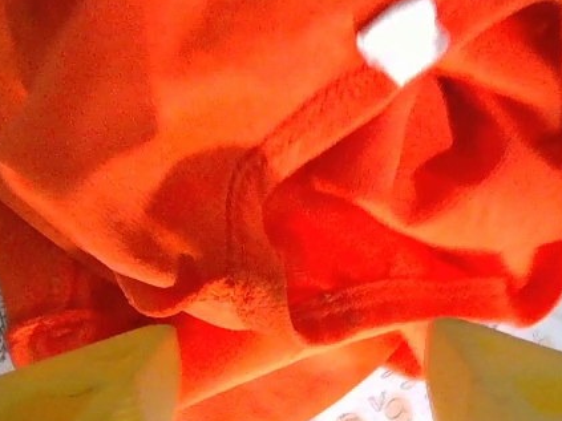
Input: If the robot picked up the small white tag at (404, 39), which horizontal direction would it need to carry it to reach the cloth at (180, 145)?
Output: left
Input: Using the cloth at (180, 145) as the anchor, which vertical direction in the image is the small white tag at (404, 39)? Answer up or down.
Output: up
